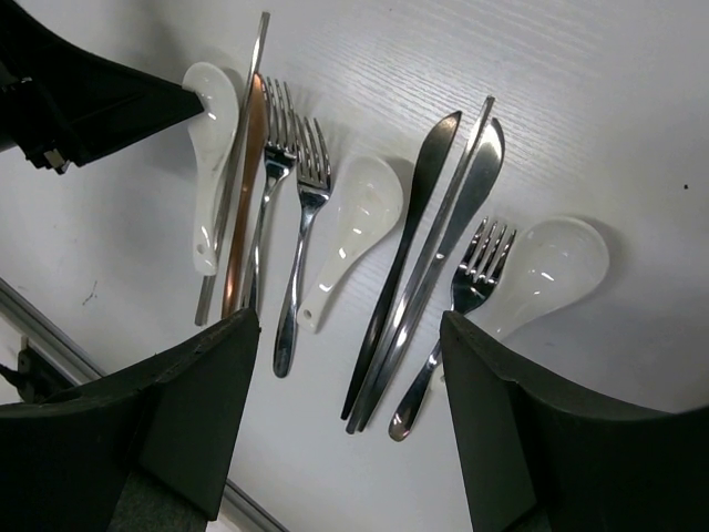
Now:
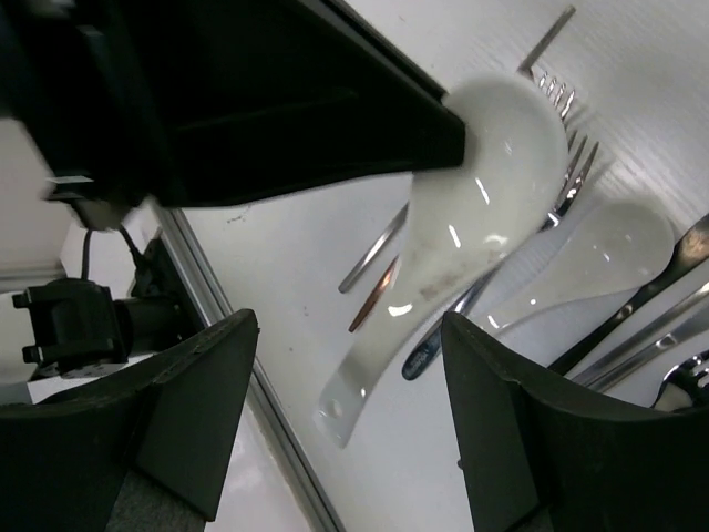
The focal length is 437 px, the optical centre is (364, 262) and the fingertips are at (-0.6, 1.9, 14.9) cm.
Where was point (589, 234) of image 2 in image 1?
[349, 198]
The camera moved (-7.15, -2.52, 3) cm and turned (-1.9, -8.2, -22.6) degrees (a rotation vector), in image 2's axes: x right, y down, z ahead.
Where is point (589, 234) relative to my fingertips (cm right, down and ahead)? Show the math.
Same point in image 1: (349, 198)
Lens distortion: small
Without the rotation = (349, 198) rotated by (1.9, 8.2, 22.6) degrees = (439, 194)
Disparity in x = 439 - 589 = -150 px
Pixels from centre = 439 - 364 = 75 px
Depth = (focal length × move right - pixels from centre × move ahead) / disparity = (437 × (-7.15) - 75 × 3) / (-150) = (-3124.55 - 225) / (-150) = -3349.55 / (-150) = 22.3 cm
Right of the camera ≈ 11.7 cm
Down from the camera ≈ -1.5 cm
From the fingertips = (right, down, depth) - fingertips = (11.7, -1.5, 22.3) - (-0.6, 1.9, 14.9) = (12.3, -3.4, 7.4) cm
Between the fingers? no
